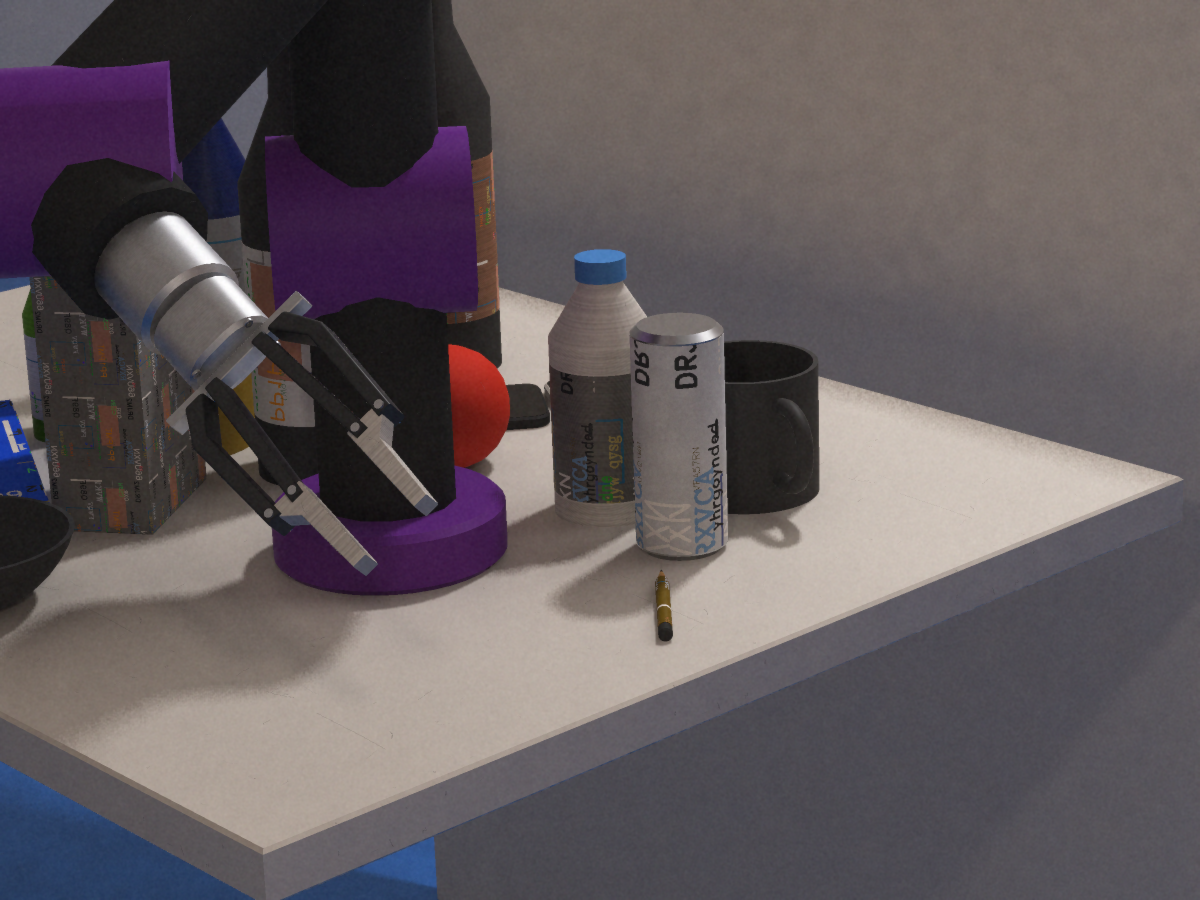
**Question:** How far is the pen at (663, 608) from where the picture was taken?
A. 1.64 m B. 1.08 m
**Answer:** A. 1.64 m

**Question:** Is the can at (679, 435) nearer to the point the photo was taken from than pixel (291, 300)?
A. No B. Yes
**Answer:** A. No

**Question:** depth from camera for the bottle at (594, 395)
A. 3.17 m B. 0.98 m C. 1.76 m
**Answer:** C. 1.76 m

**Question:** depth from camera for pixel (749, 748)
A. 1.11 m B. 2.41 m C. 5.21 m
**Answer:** B. 2.41 m

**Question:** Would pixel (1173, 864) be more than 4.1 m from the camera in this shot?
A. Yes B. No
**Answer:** B. No

